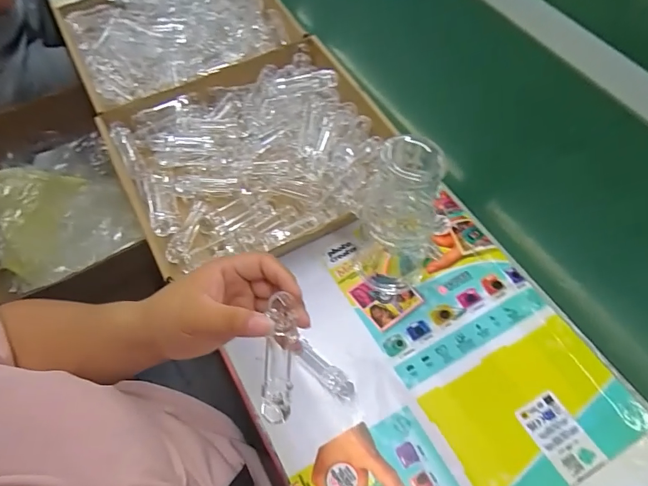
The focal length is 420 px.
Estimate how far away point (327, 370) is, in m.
0.419
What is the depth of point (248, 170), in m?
0.502
